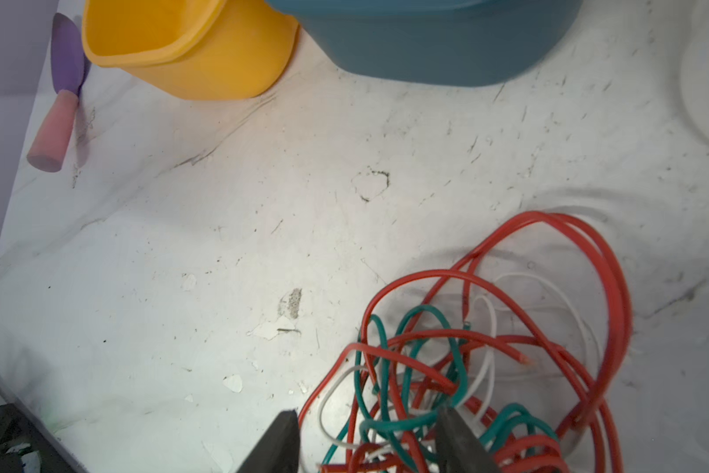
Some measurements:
Query: Gust hitting the yellow tub seen at [209, 50] on its outward-facing side: would it move left or right in the photo?
Result: right
Query: Which thirds line could the pink handle reach without crossing the centre of the frame: right or left?
Result: left
